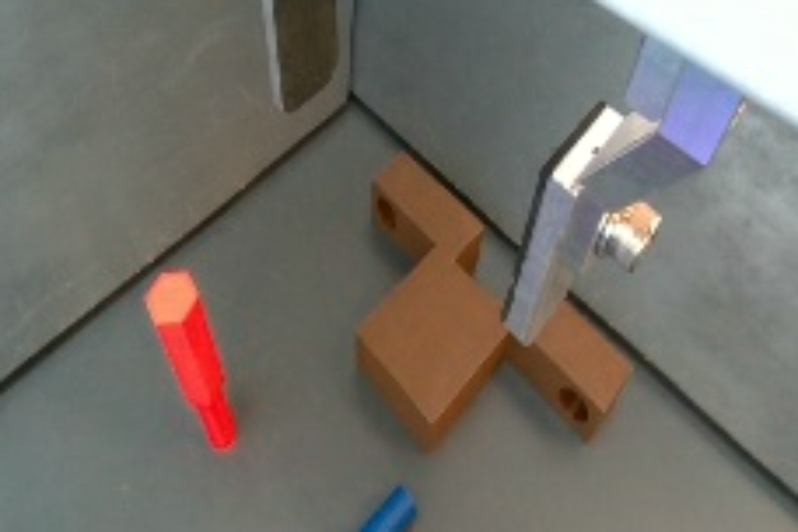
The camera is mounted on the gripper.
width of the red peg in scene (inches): 0.8
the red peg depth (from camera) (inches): 9.2
